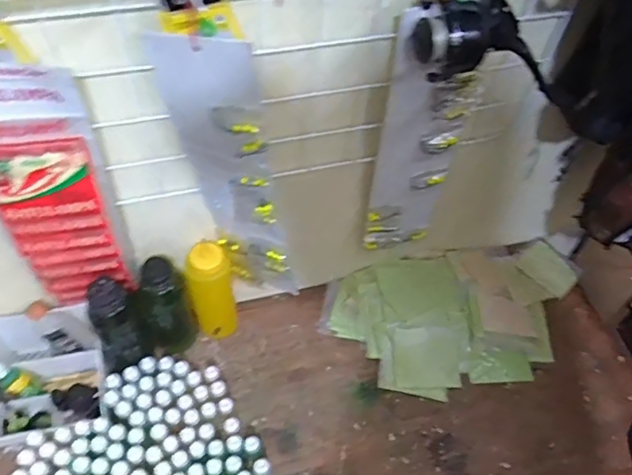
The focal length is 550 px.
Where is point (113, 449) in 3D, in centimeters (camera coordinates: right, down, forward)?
(-25.7, 26.9, 69.9)

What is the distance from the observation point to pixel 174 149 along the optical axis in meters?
0.577

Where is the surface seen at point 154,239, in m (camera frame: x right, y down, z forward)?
(-0.210, 0.003, 0.713)

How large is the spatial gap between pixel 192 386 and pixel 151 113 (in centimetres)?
38.3

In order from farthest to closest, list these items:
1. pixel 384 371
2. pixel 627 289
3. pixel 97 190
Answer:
pixel 627 289
pixel 384 371
pixel 97 190

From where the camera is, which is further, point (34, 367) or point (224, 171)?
point (34, 367)

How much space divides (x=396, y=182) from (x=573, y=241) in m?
0.446

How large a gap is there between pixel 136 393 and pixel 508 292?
586 millimetres

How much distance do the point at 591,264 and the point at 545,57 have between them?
0.483 meters

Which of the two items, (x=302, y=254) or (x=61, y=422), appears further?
(x=302, y=254)

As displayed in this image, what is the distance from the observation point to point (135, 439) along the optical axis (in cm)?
70.6

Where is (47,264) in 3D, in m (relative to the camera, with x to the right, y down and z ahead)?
(-0.308, 0.031, 0.630)

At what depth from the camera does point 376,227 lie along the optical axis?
78.3 cm

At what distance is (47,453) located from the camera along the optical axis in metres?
0.689

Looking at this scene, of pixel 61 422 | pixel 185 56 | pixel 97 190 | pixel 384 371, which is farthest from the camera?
pixel 384 371

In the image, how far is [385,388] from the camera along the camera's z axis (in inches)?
31.68

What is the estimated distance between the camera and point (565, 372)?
0.826m

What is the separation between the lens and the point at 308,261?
90.8 centimetres

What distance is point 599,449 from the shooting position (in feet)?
2.517

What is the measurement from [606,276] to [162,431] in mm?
762

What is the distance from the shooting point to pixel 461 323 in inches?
33.10

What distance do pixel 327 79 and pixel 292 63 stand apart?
47mm
